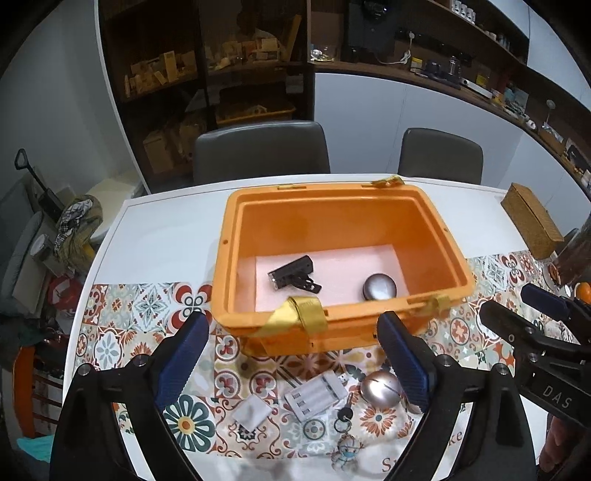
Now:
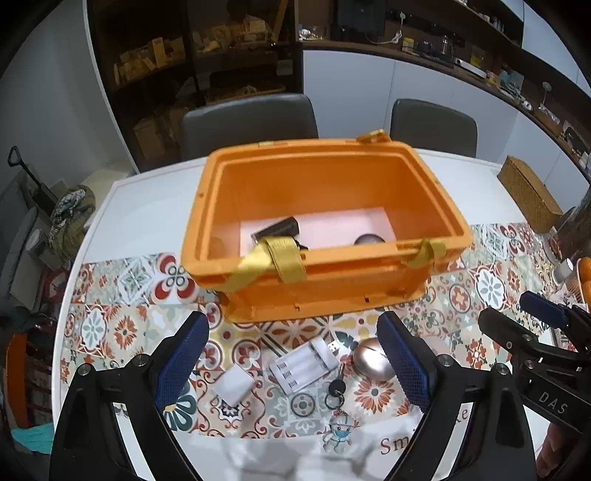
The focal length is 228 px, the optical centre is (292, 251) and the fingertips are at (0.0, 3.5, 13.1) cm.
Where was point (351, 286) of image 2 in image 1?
[362, 327]
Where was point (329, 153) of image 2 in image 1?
[345, 197]
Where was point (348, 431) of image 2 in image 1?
[354, 452]
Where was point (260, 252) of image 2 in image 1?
[287, 308]
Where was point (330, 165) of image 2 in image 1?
[346, 208]
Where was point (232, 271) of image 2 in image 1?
[261, 325]
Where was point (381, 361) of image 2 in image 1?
[385, 391]
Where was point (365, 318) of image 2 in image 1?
[372, 352]
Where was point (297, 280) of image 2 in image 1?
[319, 332]
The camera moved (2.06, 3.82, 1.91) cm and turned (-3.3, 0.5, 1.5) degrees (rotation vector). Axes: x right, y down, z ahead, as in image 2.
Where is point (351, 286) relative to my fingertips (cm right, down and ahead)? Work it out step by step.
In image 1: (362, 327)
Lens distortion: too large to triangulate
Depth by eye ≈ 26.0 cm
Right of the camera ≈ 6.9 cm
Down from the camera ≈ 4.1 cm
From the fingertips = (right, down, depth) − fingertips = (6.9, 4.1, 26.0) − (0.0, 3.5, 13.1) = (6.9, 0.6, 12.9) cm
Between the fingers? no
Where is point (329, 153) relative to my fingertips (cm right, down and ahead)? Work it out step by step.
In image 1: (345, 197)
Lens distortion: too large to triangulate
Depth by eye ≈ 29.1 cm
Right of the camera ≈ 5.0 cm
Down from the camera ≈ -13.6 cm
From the fingertips = (right, down, depth) − fingertips = (5.0, -13.6, 29.1) − (0.0, 3.5, 13.1) = (5.0, -17.1, 16.0) cm
Between the fingers? no
